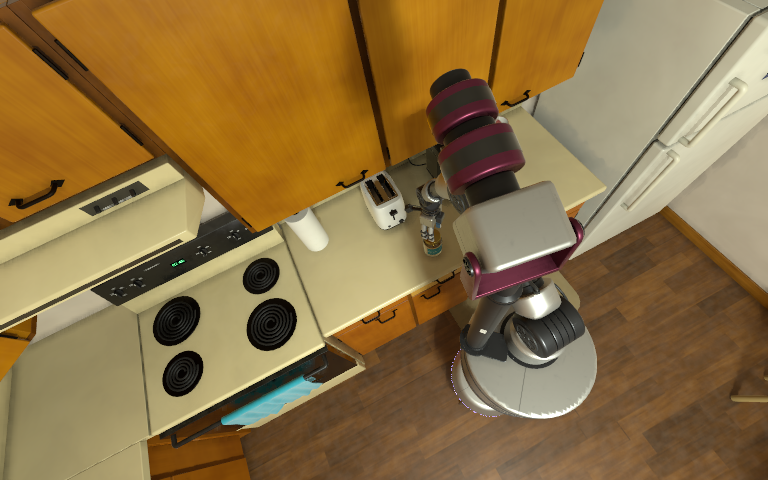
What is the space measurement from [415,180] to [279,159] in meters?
0.840

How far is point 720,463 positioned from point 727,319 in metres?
0.793

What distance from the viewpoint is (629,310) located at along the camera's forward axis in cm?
207.9

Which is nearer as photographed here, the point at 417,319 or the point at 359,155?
the point at 359,155

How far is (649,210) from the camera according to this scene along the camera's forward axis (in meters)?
2.082

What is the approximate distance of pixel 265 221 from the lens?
1.133 metres

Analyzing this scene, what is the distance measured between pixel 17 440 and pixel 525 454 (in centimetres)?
236.4

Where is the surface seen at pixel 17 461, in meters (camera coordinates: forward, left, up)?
(1.335, 1.470, -0.888)

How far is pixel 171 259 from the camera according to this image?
141.4 cm

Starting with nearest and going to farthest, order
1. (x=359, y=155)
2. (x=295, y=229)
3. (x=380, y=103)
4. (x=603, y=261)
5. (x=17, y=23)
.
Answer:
(x=17, y=23) → (x=380, y=103) → (x=359, y=155) → (x=295, y=229) → (x=603, y=261)

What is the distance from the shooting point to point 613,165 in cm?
152.0

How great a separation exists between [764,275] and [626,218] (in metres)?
0.819

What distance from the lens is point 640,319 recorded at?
6.717 ft

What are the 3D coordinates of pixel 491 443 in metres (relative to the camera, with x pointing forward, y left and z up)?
(1.880, -0.607, -1.149)

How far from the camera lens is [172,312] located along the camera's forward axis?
152.7cm

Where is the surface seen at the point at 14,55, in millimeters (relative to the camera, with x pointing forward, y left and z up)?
(545, 605, 302)

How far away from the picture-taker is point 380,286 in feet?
4.704

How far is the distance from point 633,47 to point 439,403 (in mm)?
1947

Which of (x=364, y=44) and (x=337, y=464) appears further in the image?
(x=337, y=464)

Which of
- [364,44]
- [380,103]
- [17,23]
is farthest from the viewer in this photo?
[380,103]

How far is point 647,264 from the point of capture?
2.187m

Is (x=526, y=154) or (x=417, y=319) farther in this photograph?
(x=417, y=319)

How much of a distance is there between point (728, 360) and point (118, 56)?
293.3 cm
